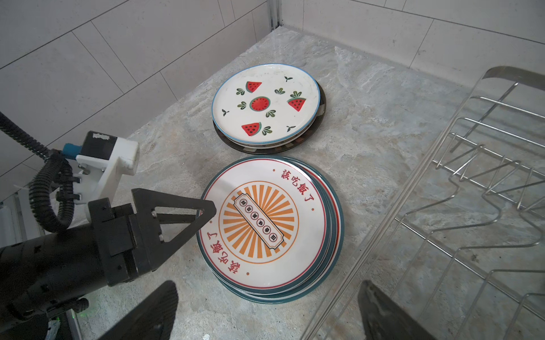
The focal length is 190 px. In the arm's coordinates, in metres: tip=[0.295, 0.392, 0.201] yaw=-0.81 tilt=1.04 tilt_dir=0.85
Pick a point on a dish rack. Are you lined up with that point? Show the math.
Dish rack: pixel (451, 254)
Going straight down, the gripper lands at: (281, 303)
Gap right in the picture ~ 0.219 m
Gap up in the picture ~ 0.049 m
Picture right, in the arm's axes = (cos(yaw), sin(yaw)) = (cos(-0.81), sin(-0.81)) = (0.689, -0.724)
Picture up, in the arm's axes = (-sin(yaw), cos(yaw)) = (0.724, 0.689)
Move = gap right * picture right + gap up * picture up = 0.219 * (0.689, -0.724) + 0.049 * (0.724, 0.689) = (0.186, -0.125) m
Goal = tip + move = (0.295, 0.392) + (0.186, -0.125) = (0.481, 0.267) m
Length of the move = sqrt(0.186**2 + (-0.125)**2) = 0.224 m
Lined up (within 0.02 m)? 0.224 >= 0.02, so no
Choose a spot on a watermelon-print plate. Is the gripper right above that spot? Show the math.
Watermelon-print plate: pixel (265, 104)
Going straight down, the gripper lands at: (281, 303)
Gap right in the picture ~ -0.010 m
Gap up in the picture ~ 0.313 m
Picture right, in the arm's axes = (cos(yaw), sin(yaw)) = (cos(-0.81), sin(-0.81)) = (0.689, -0.724)
Picture up, in the arm's axes = (-sin(yaw), cos(yaw)) = (0.724, 0.689)
Move = gap right * picture right + gap up * picture up = -0.010 * (0.689, -0.724) + 0.313 * (0.724, 0.689) = (0.220, 0.223) m
Goal = tip + move = (0.295, 0.392) + (0.220, 0.223) = (0.515, 0.615) m
Length of the move = sqrt(0.220**2 + 0.223**2) = 0.313 m
Lined up (within 0.02 m)? 0.313 >= 0.02, so no
